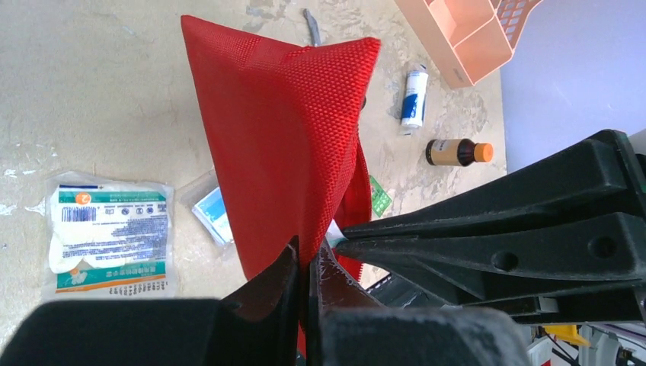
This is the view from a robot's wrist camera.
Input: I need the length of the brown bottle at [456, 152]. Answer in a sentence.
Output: Measured end to end, the brown bottle at [456, 152] is approximately 10.6 cm.
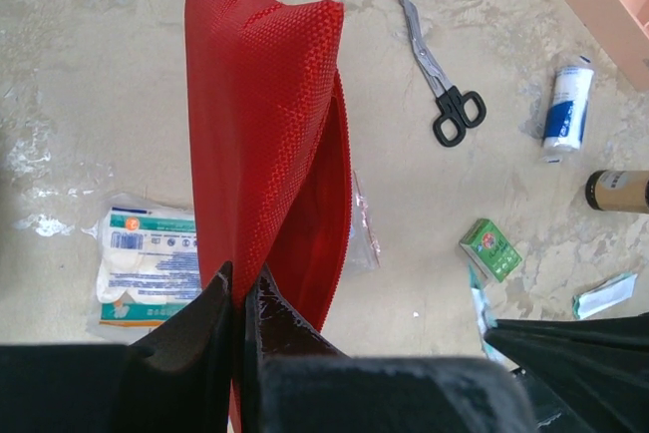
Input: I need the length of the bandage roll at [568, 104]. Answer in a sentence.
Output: Measured end to end, the bandage roll at [568, 104] is approximately 8.6 cm.
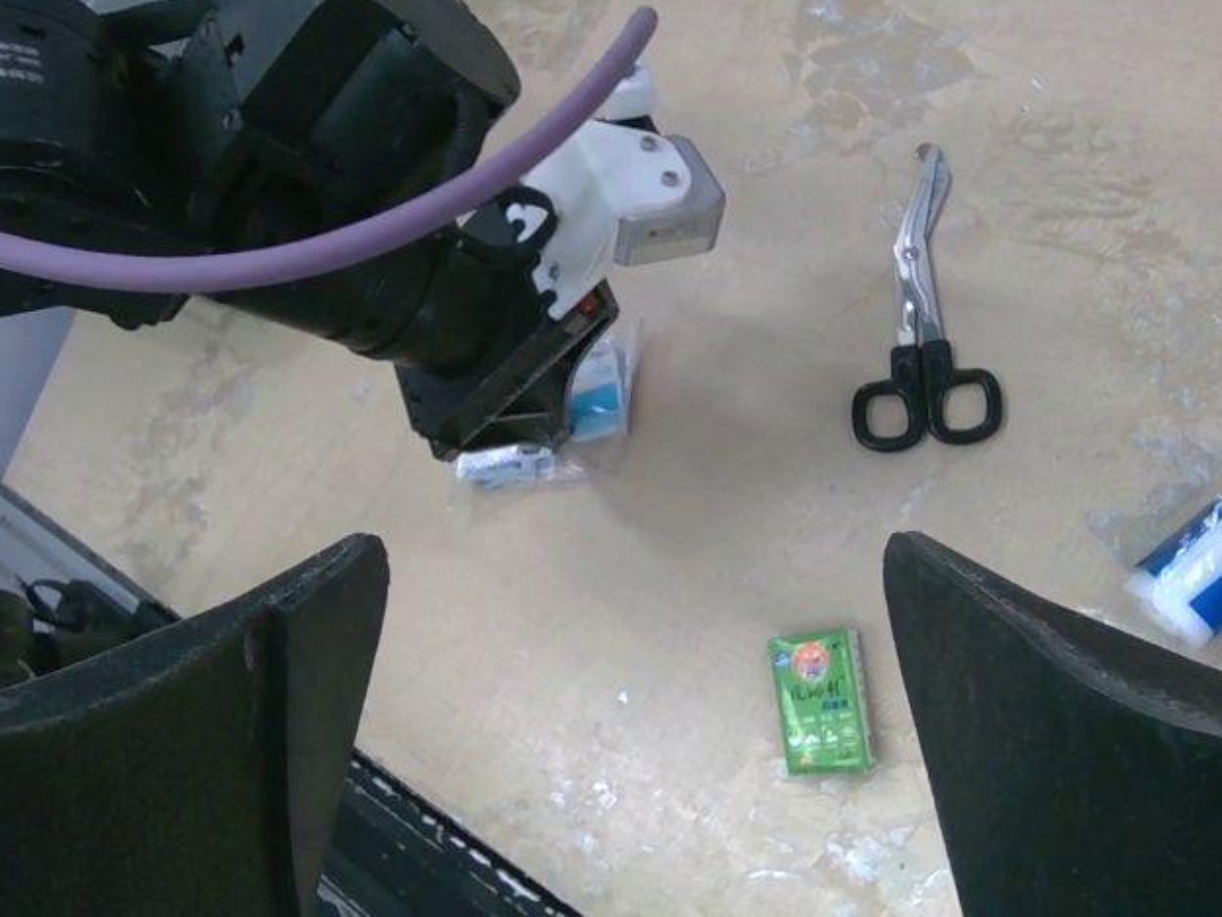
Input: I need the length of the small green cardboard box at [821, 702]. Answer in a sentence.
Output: Measured end to end, the small green cardboard box at [821, 702] is approximately 5.6 cm.
